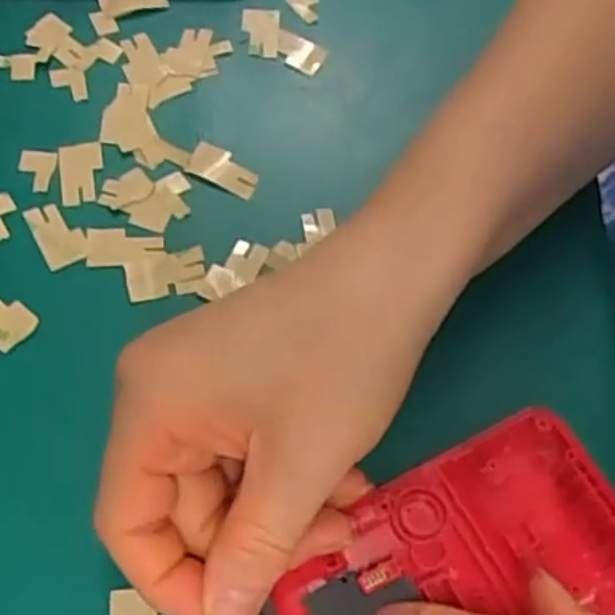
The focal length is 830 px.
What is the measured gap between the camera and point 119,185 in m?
0.30

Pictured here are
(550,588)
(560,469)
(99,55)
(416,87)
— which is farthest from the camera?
(416,87)

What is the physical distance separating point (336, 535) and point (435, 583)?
37 millimetres

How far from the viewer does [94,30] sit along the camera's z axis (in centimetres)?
34.2

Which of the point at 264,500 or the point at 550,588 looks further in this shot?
the point at 550,588

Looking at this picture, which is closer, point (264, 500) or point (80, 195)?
point (264, 500)

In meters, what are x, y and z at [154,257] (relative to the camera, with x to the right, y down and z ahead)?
(-0.054, -0.017, 0.289)

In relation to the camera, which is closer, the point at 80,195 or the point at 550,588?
the point at 550,588

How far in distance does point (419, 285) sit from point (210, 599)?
9.5 cm

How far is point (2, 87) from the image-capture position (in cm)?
32.4

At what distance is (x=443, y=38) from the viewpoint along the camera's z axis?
0.53m

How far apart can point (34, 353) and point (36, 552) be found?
6.3cm

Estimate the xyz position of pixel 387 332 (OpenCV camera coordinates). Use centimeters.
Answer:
(2.0, 0.6, 20.8)

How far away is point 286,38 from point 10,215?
137 mm

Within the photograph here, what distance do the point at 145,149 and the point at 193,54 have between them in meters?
0.05

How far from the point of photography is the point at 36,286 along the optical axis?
0.918 ft

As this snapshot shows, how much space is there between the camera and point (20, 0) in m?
0.35

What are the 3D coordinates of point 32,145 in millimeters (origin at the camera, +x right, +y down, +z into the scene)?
(-104, -61, 311)

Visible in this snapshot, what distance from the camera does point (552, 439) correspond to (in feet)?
0.84

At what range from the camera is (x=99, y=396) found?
0.887 ft

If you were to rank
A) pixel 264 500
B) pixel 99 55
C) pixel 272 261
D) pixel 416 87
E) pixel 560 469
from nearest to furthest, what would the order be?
pixel 264 500
pixel 560 469
pixel 272 261
pixel 99 55
pixel 416 87

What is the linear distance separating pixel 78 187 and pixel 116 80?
5.3 centimetres

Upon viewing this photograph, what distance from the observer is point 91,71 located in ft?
1.08
